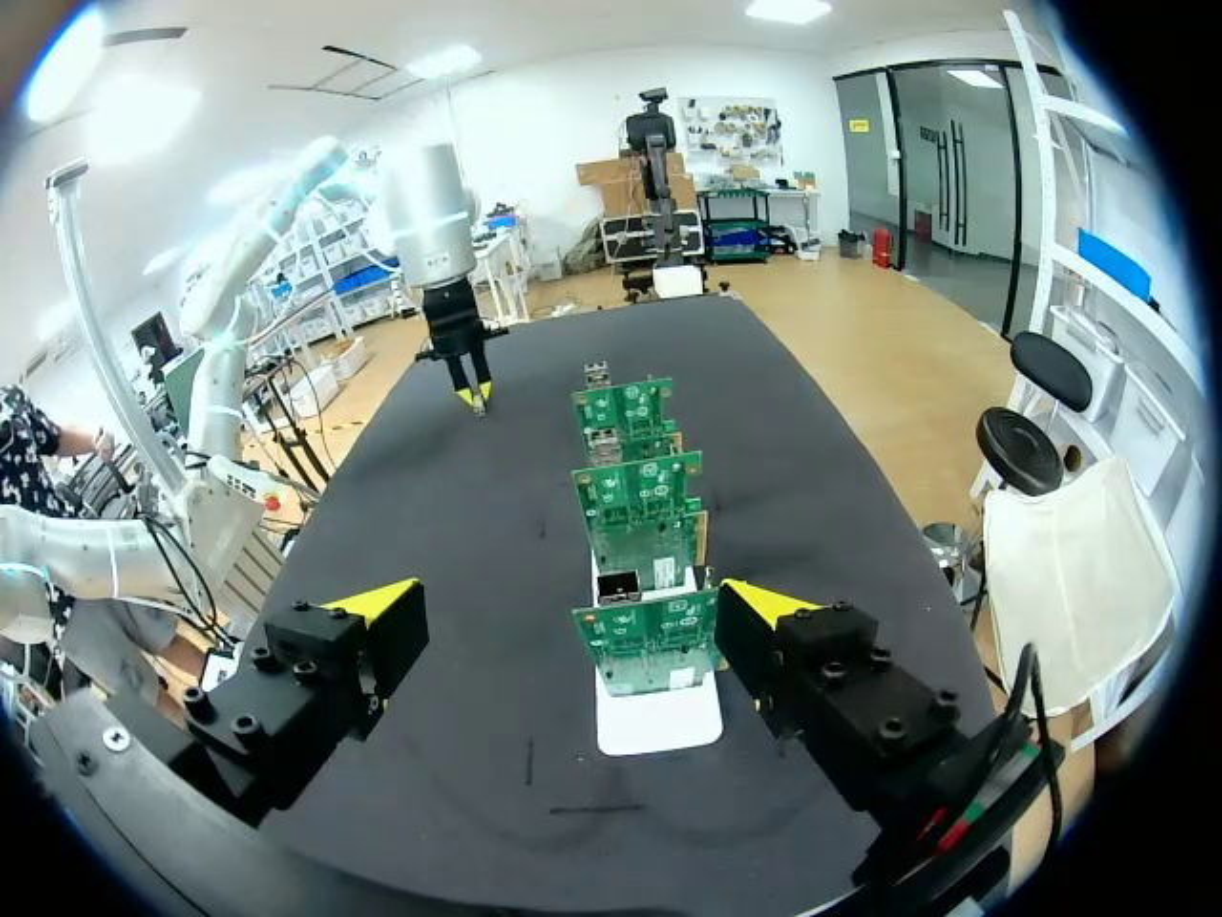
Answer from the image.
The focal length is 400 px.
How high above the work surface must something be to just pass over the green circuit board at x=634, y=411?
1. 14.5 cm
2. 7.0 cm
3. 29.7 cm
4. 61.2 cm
1.
